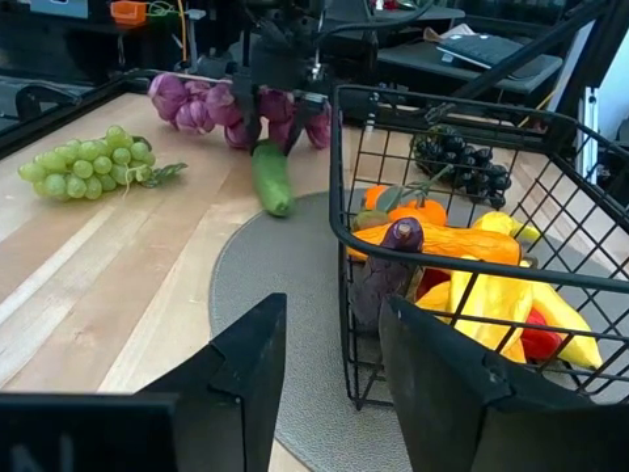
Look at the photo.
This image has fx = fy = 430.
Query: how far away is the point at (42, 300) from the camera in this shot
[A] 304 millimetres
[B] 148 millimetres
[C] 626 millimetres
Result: A
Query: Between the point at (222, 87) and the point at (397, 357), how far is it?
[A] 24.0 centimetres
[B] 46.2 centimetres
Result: B
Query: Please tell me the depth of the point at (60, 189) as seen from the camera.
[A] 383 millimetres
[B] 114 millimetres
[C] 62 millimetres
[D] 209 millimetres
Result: A
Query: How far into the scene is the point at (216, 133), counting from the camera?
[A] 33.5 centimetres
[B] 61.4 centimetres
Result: B
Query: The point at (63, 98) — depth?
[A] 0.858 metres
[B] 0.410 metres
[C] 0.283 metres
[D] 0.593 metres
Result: D
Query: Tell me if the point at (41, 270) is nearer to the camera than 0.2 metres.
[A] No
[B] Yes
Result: A
